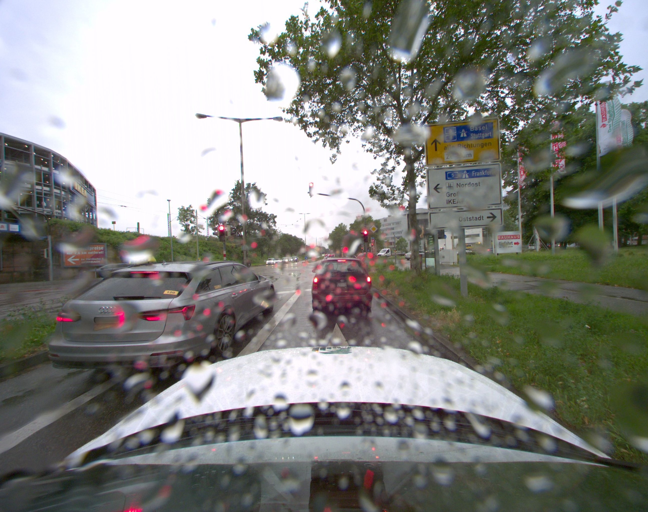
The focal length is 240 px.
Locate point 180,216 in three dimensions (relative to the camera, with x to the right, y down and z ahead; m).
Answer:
(-27.37, -6.87, 44.67)

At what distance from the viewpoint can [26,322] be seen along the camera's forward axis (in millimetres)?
4402

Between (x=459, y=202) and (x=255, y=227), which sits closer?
(x=459, y=202)

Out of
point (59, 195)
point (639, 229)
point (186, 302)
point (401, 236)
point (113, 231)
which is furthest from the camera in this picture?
point (59, 195)

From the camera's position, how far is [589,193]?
30.1m

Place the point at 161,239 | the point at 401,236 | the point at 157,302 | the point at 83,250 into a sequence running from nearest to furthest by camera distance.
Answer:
the point at 157,302 → the point at 401,236 → the point at 83,250 → the point at 161,239

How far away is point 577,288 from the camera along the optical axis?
8010mm

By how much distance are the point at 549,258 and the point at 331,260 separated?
60.1 ft

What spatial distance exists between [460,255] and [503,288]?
1802 cm

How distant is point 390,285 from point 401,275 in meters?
2.10

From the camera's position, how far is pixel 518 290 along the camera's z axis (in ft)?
25.2

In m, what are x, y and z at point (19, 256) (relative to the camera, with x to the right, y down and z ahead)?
(-33.96, 0.20, 26.63)

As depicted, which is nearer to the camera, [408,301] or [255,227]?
[408,301]

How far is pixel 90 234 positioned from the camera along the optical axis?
97.8 feet

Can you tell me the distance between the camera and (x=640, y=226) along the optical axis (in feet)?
25.1

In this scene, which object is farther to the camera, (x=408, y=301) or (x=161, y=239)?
(x=161, y=239)

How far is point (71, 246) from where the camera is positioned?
28707 millimetres

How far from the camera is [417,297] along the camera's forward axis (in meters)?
7.02

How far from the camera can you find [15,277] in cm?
2630

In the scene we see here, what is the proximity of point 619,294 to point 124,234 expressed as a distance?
48179mm

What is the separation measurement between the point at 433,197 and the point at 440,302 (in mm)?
2918

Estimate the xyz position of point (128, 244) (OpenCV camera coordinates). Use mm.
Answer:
(-27056, -1316, 32821)

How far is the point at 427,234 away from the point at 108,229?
1730 inches
